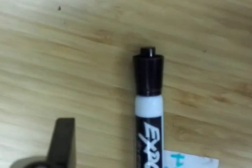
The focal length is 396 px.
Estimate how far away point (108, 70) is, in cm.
24.7
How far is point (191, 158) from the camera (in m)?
0.26
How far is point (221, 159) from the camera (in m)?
0.27
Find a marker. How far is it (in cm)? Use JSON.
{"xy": [149, 136], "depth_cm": 23.9}
